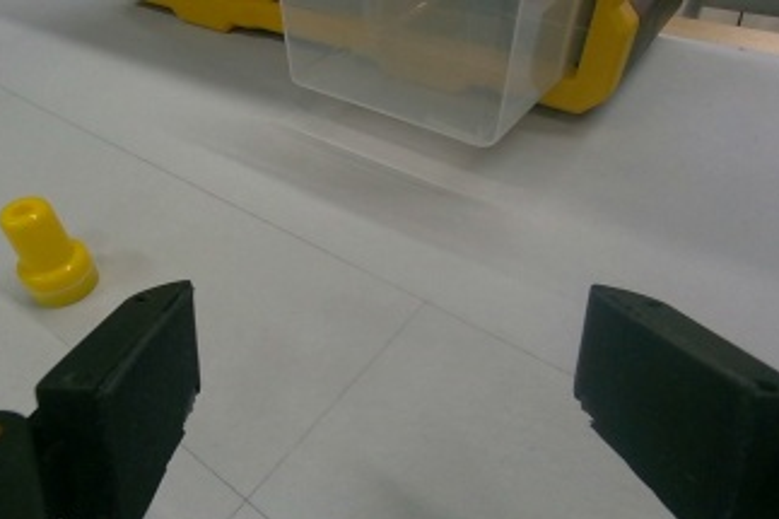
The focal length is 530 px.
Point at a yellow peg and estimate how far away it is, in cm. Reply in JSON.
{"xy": [49, 254], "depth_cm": 18.8}
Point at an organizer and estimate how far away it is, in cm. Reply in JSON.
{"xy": [604, 49], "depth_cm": 23.8}
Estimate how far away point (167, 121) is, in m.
0.300
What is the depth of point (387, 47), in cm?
22.1
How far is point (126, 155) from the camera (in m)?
0.277
